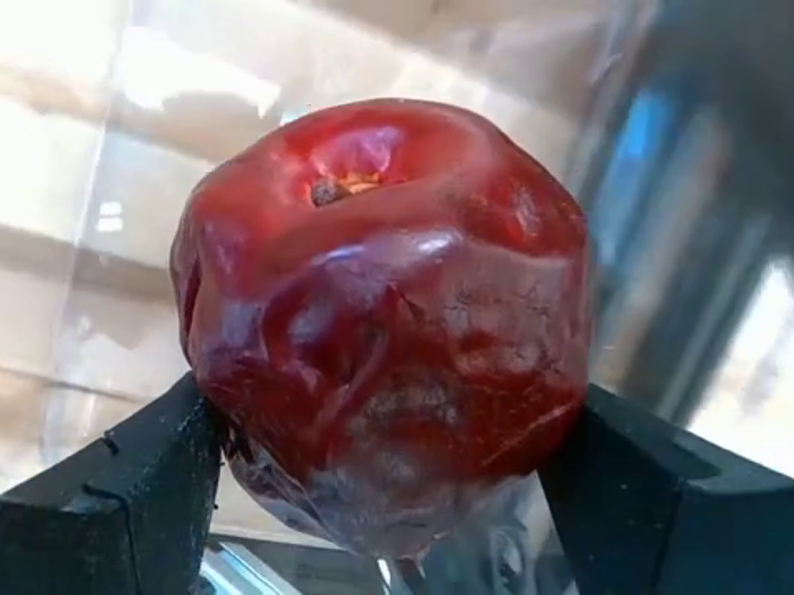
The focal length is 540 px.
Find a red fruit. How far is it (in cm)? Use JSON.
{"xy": [386, 314], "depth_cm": 6.3}
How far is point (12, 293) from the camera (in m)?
0.164
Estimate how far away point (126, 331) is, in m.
0.175
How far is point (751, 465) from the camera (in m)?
0.065
